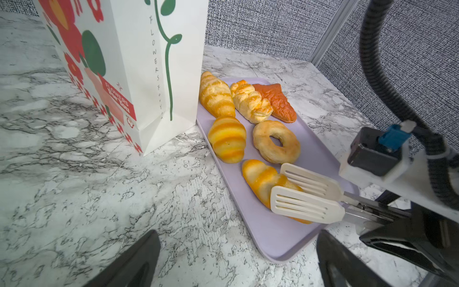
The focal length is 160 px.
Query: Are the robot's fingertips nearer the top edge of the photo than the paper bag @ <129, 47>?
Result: no
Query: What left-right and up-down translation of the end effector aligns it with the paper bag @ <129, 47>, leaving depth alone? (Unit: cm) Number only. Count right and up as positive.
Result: (-9.5, 9.8)
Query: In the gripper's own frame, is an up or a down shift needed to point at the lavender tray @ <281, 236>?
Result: down
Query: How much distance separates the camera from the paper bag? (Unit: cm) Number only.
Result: 14.5
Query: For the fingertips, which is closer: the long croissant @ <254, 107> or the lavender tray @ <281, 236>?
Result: lavender tray
